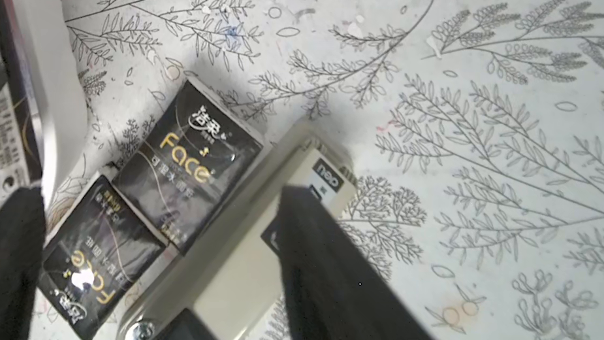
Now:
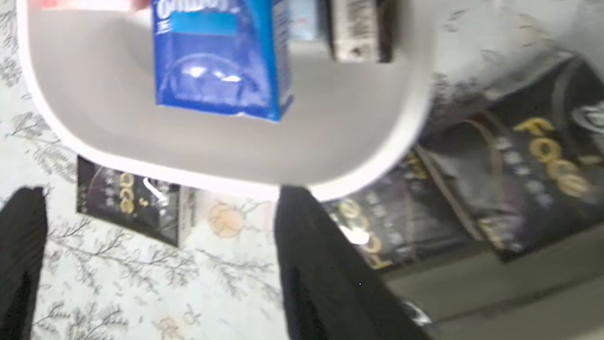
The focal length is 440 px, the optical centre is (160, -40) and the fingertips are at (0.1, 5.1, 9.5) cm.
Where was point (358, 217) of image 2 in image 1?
[84, 263]
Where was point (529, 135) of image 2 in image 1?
[169, 148]
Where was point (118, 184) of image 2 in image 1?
out of view
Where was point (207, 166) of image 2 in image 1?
out of view
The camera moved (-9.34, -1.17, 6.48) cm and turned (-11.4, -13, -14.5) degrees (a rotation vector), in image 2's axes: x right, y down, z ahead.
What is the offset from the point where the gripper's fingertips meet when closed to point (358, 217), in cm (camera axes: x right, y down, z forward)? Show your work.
Match in image 1: (84, 263)
Lens distortion: small
Without the rotation = (84, 263) rotated by (11.4, 13, 14.5) degrees = (132, 130)
Disparity in x = 132 - 358 = -226 px
Pixels from centre = 132 - 160 = -28 px
Depth = (focal length * move right - pixels from centre * move ahead) / disparity = (440 * (-9.34) - (-28) * 6.48) / (-226) = (-4109.6 - (-181.44)) / (-226) = -3928.16 / (-226) = 17.4 cm
Right of the camera: about 7.9 cm
Down from the camera: about 9.5 cm
From the fingertips = (right, down, depth) - fingertips = (7.9, 9.5, 17.4) - (0.1, 5.1, 9.5) = (7.8, 4.4, 7.9) cm
Between the fingers? no
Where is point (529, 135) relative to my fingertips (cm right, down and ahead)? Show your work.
Match in image 1: (169, 148)
Lens distortion: small
Without the rotation = (169, 148) rotated by (11.4, 13, 14.5) degrees = (231, 63)
Disparity in x = 231 - 529 = -298 px
Pixels from centre = 231 - 160 = 71 px
Depth = (focal length * move right - pixels from centre * move ahead) / disparity = (440 * (-9.34) - 71 * 6.48) / (-298) = (-4109.6 - 460.08) / (-298) = -4569.68 / (-298) = 15.3 cm
Right of the camera: about 12.9 cm
Down from the camera: about 5.7 cm
From the fingertips = (right, down, depth) - fingertips = (12.9, 5.7, 15.3) - (0.1, 5.1, 9.5) = (12.8, 0.6, 5.8) cm
Between the fingers? no
